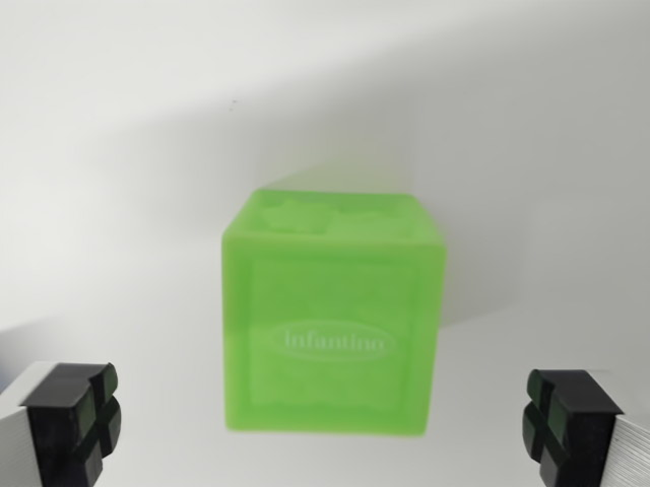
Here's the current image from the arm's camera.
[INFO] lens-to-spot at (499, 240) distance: 0.174 m
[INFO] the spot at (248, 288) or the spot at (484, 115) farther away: the spot at (484, 115)
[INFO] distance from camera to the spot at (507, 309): 0.181 m
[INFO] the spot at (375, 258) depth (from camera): 0.122 m
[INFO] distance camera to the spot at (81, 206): 0.172 m
